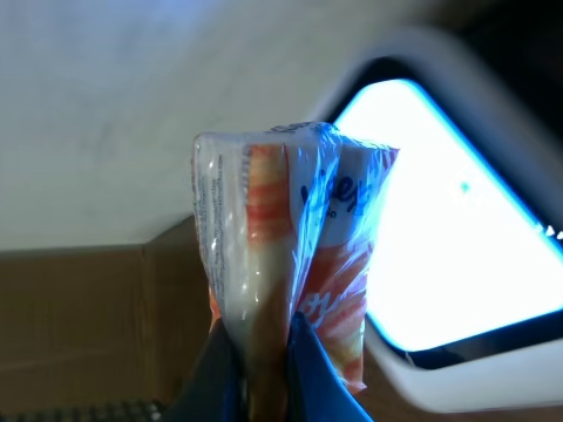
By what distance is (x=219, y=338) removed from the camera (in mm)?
78

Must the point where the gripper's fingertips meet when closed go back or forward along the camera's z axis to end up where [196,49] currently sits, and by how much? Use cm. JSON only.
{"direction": "forward", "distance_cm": 7.0}

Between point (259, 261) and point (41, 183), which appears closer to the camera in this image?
point (259, 261)

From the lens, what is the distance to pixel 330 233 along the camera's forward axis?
3.65 inches

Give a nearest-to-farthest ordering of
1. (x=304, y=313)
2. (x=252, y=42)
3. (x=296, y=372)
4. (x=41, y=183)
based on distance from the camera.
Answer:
(x=296, y=372)
(x=304, y=313)
(x=252, y=42)
(x=41, y=183)

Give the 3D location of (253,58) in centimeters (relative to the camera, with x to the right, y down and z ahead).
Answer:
(-1.3, -7.1, 17.6)

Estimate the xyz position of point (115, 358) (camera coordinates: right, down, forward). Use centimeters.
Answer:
(-35.4, 31.4, 78.5)

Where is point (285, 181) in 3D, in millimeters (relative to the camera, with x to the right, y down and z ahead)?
(1, -6, 72)

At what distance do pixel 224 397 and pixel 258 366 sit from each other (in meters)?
0.017

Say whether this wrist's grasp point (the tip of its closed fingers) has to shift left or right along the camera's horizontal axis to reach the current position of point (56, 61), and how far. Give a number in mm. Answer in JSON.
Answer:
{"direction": "left", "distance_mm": 92}

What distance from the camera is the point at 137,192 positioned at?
1.300 feet

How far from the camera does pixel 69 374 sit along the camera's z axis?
29.09 inches

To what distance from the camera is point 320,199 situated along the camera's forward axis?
0.082 meters

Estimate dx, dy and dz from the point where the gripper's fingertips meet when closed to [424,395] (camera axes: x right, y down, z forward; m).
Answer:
(0.054, 0.027, 0.034)

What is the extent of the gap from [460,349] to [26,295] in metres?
0.846

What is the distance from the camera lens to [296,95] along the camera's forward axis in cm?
21.8

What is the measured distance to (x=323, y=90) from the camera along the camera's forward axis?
215mm

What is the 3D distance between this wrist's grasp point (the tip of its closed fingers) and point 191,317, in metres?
0.490

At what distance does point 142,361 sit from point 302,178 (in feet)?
2.834

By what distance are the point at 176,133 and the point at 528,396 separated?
0.740 ft

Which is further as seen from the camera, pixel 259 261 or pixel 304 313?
pixel 304 313

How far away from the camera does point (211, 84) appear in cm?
19.6

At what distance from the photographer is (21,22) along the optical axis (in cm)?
13.4

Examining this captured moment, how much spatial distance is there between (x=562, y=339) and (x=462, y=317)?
2.3 centimetres

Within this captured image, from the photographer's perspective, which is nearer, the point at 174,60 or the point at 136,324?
the point at 174,60

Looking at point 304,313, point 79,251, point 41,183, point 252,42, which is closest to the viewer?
point 304,313
